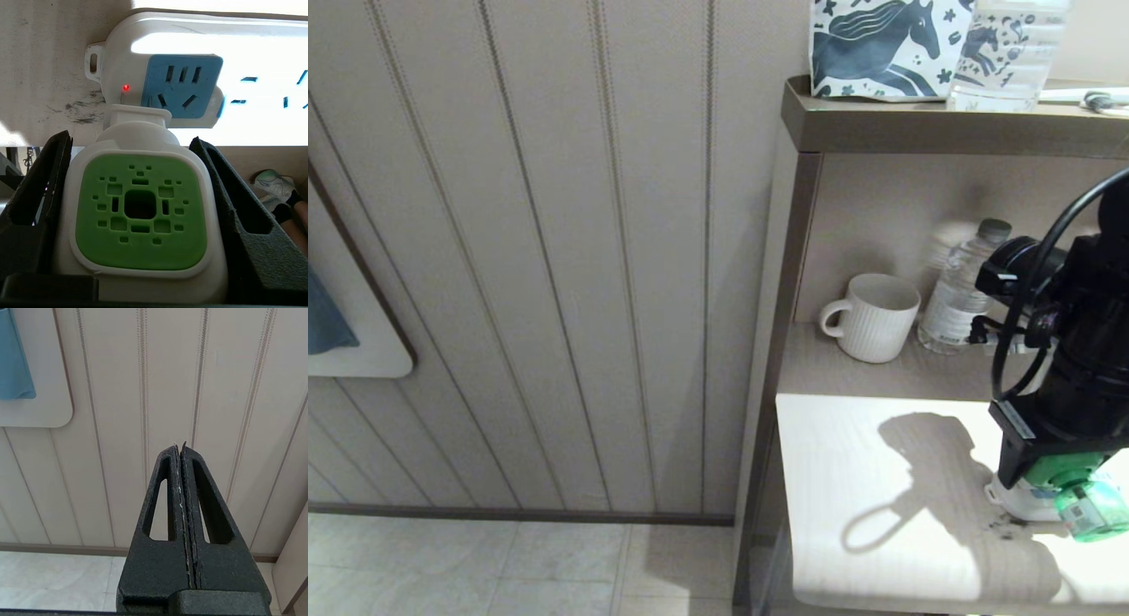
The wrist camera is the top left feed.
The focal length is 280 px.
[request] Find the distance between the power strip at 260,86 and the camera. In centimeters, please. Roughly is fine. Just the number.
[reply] 14
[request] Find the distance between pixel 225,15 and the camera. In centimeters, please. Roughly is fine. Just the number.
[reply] 13
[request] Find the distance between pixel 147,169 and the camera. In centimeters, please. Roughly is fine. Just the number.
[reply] 9
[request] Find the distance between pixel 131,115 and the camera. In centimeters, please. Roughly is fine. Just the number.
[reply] 12
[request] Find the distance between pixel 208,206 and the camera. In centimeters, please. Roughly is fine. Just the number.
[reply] 8
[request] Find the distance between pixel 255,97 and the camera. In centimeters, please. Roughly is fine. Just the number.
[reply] 14
